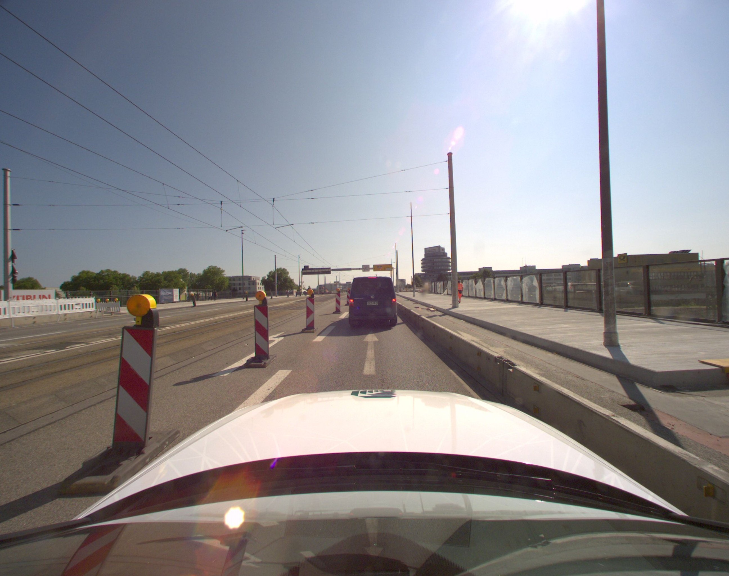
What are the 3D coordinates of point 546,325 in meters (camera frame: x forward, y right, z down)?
(8.81, 5.71, 1.25)

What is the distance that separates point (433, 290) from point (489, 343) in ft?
133

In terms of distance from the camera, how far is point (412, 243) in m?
35.3

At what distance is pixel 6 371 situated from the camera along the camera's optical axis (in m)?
4.76

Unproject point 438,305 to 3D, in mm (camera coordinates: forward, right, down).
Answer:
(19730, 4965, 1330)

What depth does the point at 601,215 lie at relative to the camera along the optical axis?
19.5 feet

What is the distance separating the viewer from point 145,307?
30.3 metres

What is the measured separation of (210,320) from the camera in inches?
477

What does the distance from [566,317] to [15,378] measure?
14.4 m

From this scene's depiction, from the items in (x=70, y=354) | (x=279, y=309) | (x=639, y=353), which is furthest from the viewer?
(x=279, y=309)

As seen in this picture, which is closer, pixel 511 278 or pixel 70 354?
pixel 70 354

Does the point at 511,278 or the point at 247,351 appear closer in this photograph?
the point at 247,351

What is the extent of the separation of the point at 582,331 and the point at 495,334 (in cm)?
229

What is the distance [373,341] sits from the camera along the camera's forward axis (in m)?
7.64

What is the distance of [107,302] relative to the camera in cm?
2180

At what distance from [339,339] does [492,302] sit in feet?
47.1

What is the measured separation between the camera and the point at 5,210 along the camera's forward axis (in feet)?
57.1

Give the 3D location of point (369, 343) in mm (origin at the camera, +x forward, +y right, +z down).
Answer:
(7550, -9, 1556)

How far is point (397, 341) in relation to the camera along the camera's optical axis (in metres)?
7.70

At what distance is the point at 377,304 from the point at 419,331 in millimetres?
1899

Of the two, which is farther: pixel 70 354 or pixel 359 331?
pixel 359 331

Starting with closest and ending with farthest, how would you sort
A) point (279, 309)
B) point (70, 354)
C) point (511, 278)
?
point (70, 354) < point (279, 309) < point (511, 278)

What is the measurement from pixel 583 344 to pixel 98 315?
2723 centimetres
